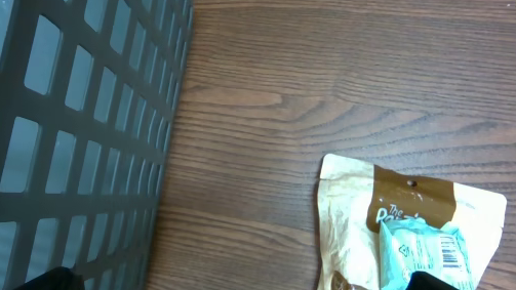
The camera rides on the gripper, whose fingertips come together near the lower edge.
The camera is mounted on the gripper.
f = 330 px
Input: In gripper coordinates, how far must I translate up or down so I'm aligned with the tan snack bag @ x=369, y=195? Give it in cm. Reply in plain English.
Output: The gripper should go 6.6 centimetres down.
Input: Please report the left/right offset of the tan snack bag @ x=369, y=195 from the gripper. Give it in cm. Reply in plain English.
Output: Around 10.9 centimetres right.
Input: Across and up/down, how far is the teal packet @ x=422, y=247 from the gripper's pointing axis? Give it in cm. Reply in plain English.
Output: Move the gripper 13.8 centimetres right and 8.8 centimetres down.
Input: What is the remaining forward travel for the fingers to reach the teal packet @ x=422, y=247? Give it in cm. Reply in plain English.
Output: I'd say 12.5 centimetres.
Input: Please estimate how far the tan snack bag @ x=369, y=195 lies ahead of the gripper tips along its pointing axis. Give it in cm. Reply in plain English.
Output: 16.5 centimetres along the approach axis.
